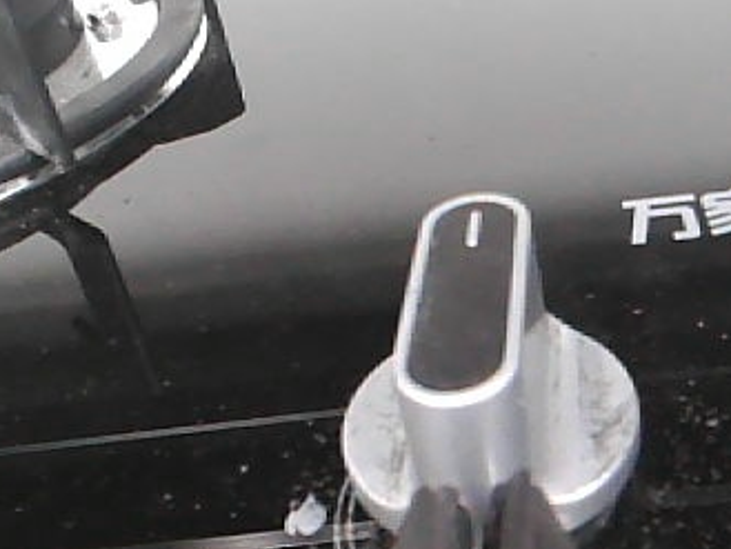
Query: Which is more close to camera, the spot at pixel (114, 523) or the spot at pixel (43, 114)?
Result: the spot at pixel (114, 523)
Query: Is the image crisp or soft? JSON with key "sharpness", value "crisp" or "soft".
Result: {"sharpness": "soft"}
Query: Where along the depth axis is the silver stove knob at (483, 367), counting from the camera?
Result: around 11.1 cm
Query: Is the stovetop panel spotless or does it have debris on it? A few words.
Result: dirty, with specks and crumbs
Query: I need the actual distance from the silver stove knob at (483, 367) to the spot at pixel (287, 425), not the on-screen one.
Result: around 8.9 cm
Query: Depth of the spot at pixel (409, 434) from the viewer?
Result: around 11.3 cm
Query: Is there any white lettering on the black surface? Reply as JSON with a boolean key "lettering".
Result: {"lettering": true}
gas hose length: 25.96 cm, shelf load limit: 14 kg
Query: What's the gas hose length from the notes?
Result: 25.96 cm
